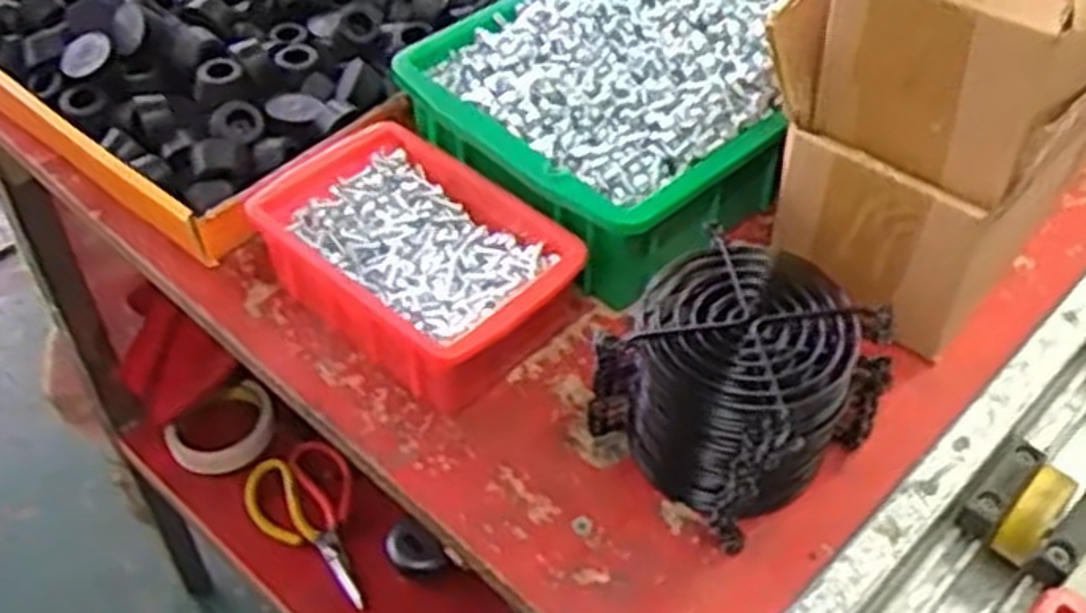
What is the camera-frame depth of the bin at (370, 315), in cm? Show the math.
Opposite edges: (305, 160), (535, 347)
True size parallel to the image plane ≈ 14.6 cm
Size in pixels = √((535 - 305)² + (347 - 160)²) = 296 px
Focal length ≈ 1110 px
Depth = focal length · true size / size in pixels = 1110 · 14.6 / 296 = 54.8 cm
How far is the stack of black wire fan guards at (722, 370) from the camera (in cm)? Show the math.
Opposite edges: (829, 277), (650, 482)
True size parallel to the image plane ≈ 11.8 cm
Size in pixels = √((829 - 650)² + (482 - 277)²) = 272 px
Depth = focal length · true size / size in pixels = 1110 · 11.8 / 272 = 48.2 cm
